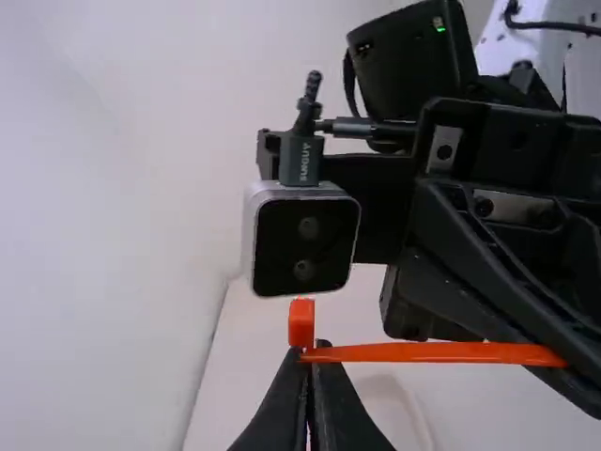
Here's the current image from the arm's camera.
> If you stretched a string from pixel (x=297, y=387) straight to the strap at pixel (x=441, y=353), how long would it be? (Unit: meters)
~0.032 m
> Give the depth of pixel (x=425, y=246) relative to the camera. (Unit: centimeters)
~13.1 cm
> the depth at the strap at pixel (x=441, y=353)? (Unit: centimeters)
~7.8 cm
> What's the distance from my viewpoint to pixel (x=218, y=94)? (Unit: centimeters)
~89.8 cm
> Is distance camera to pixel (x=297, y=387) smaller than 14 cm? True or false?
true
